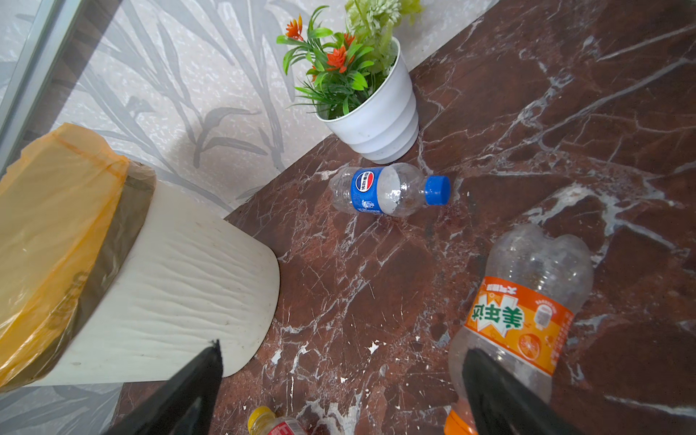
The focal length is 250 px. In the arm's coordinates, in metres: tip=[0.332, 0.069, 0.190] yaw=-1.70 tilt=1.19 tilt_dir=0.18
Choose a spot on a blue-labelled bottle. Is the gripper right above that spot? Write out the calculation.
Blue-labelled bottle: pixel (392, 191)
Spot straight below the gripper: (460, 384)
Offset right in the image ≈ -0.012 m
Offset up in the image ≈ 0.177 m
Image right, in the arm's axes = (cos(yaw), sin(yaw)) = (cos(-1.70), sin(-1.70)) = (-0.129, -0.992)
Image up, in the arm's axes = (-sin(yaw), cos(yaw)) = (0.992, -0.129)
Move = offset right × image right + offset up × image up = -0.012 × (-0.129, -0.992) + 0.177 × (0.992, -0.129) = (0.177, -0.011) m
Goal = tip + move = (0.332, 0.069) + (0.177, -0.011) = (0.509, 0.058) m
Distance to move = √(0.177² + (-0.011)²) = 0.177 m
Lined up (within 0.02 m)? 0.177 ≥ 0.02, so no
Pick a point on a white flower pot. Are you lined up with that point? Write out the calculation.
White flower pot: pixel (378, 129)
Spot straight below the gripper: (460, 384)
Offset right in the image ≈ -0.008 m
Offset up in the image ≈ 0.252 m
Image right, in the arm's axes = (cos(yaw), sin(yaw)) = (cos(-1.70), sin(-1.70)) = (-0.129, -0.992)
Image up, in the arm's axes = (-sin(yaw), cos(yaw)) = (0.992, -0.129)
Move = offset right × image right + offset up × image up = -0.008 × (-0.129, -0.992) + 0.252 × (0.992, -0.129) = (0.251, -0.025) m
Goal = tip + move = (0.332, 0.069) + (0.251, -0.025) = (0.583, 0.044) m
Distance to move = √(0.251² + (-0.025)²) = 0.252 m
Lined up (within 0.02 m)? 0.252 ≥ 0.02, so no
